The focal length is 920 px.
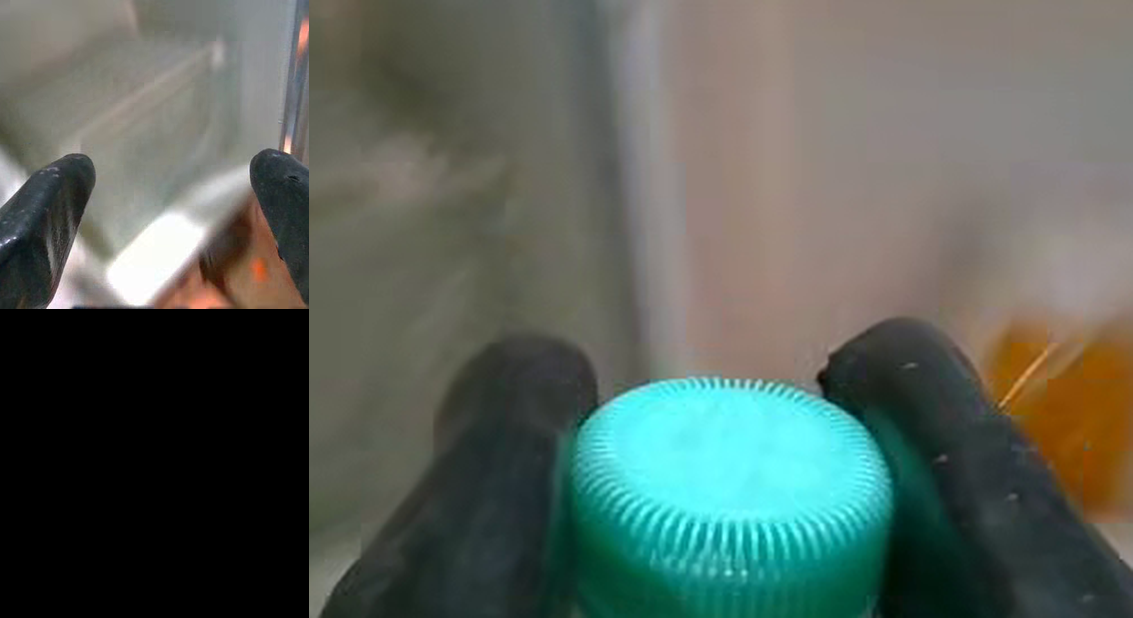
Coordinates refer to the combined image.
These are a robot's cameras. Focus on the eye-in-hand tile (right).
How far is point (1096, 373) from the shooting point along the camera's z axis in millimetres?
336

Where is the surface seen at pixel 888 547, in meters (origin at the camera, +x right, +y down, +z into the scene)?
(0.015, 0.021, 0.082)

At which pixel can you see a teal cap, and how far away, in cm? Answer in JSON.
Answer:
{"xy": [730, 529], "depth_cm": 7.3}

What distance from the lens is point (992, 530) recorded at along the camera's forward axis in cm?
6.9

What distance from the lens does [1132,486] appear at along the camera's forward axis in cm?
34.8

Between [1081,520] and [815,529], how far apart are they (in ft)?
0.065

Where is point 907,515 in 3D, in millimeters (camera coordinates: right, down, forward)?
(16, 18, 79)

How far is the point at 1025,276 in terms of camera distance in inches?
13.08

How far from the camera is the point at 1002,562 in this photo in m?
0.066

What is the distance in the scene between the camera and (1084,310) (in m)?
0.333

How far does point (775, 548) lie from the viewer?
7.3 cm

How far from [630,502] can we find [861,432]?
0.024m

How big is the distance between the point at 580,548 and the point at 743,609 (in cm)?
1.5

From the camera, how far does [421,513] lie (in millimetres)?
67

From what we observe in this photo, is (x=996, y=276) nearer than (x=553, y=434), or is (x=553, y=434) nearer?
(x=553, y=434)

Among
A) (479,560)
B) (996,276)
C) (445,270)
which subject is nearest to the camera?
(479,560)

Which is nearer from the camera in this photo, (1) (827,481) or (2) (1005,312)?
(1) (827,481)
